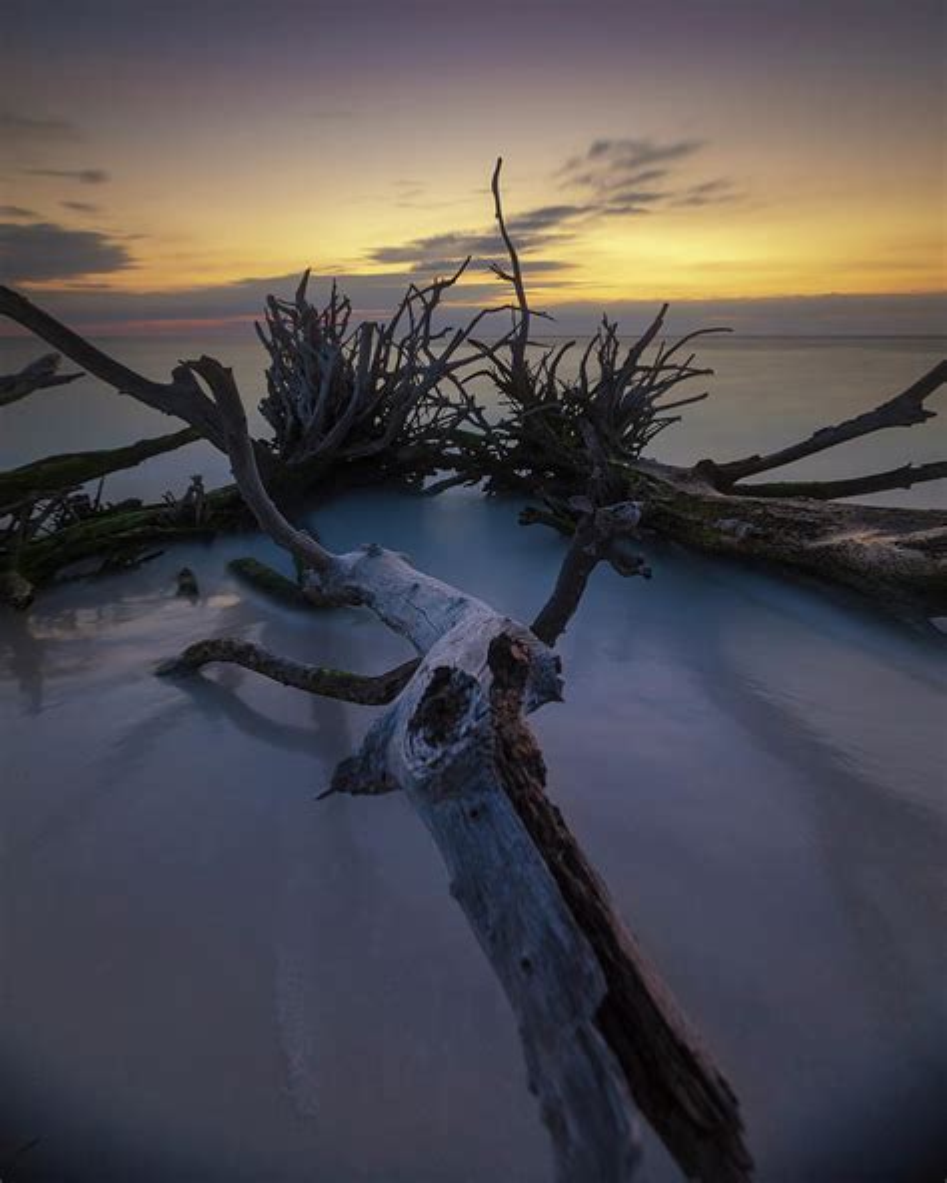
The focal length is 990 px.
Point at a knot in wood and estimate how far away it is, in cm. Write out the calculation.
Position in the image: (442, 706)
Edge pixels: (426, 742), (460, 670)
Size in pixels = sqrt((460 - 426)**2 + (742 - 670)**2) = 80 px
Actual size ~ 11.2 cm
Depth = focal length * actual size / size in pixels = 990 * 11.2 / 80 = 138.6 cm
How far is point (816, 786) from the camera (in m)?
2.145
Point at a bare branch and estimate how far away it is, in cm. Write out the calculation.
Position in the image: (292, 672)
Edge pixels: (162, 662), (402, 688)
Size in pixels = sqrt((402 - 162)**2 + (688 - 662)**2) = 241 px
Actual size ~ 58.1 cm
Depth = focal length * actual size / size in pixels = 990 * 58.1 / 241 = 238.7 cm
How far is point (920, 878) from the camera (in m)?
1.829
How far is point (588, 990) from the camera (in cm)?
109.0
